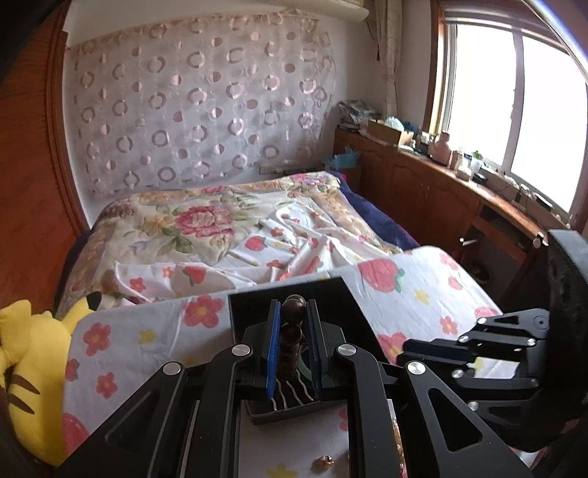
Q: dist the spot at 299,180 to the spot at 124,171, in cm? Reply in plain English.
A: Around 148.2 cm.
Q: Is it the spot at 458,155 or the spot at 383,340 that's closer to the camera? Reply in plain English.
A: The spot at 383,340, I think.
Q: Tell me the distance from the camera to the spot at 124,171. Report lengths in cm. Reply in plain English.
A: Around 141.6 cm.
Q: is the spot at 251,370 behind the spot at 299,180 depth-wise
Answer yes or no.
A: No.
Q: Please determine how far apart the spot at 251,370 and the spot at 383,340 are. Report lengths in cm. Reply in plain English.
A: Roughly 22.8 cm in a straight line.
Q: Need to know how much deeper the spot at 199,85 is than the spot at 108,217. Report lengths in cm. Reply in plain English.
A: Close to 44.4 cm.
